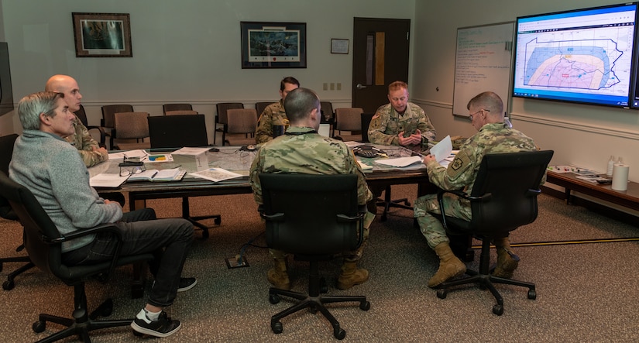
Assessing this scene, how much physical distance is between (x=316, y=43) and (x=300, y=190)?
5.40 meters

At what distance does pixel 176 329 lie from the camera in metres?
2.57

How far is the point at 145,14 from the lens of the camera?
670cm

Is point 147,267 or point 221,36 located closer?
point 147,267

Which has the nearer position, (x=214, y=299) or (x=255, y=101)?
(x=214, y=299)

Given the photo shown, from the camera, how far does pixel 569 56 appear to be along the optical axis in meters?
4.64

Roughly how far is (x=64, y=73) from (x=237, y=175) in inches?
185

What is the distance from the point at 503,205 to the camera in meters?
2.73

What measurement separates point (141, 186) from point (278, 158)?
2.76 ft

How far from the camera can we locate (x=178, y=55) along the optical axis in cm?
690

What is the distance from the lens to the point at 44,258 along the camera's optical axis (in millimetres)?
2205

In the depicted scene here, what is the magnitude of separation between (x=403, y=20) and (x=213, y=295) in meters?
5.84

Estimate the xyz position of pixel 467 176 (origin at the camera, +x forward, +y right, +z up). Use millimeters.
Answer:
(2770, 798, -29)

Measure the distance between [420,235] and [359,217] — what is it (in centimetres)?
166

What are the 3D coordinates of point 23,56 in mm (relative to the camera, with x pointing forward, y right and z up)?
(6438, -3711, 1448)

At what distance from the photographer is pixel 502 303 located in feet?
9.04

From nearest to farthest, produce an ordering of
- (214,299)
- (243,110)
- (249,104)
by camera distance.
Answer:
(214,299)
(243,110)
(249,104)

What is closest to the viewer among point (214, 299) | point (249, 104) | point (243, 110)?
point (214, 299)

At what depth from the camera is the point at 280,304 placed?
2.84 m

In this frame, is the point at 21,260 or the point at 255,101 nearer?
the point at 21,260

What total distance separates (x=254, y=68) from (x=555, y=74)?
396 centimetres

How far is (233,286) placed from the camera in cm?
308

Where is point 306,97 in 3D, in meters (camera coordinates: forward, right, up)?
(2.53, -0.06, 0.37)
